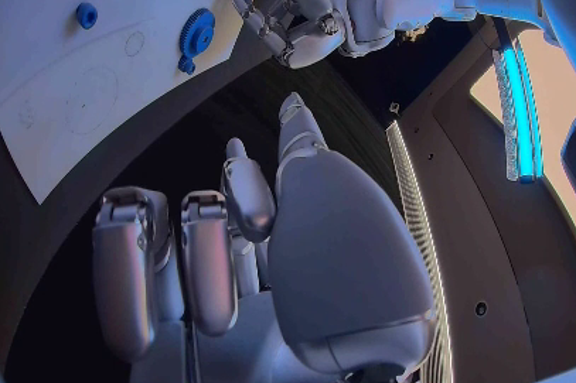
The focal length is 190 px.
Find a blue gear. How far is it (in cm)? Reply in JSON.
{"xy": [196, 37], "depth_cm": 21.1}
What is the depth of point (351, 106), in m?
2.06
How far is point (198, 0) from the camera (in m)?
0.19
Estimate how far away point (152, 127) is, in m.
0.27
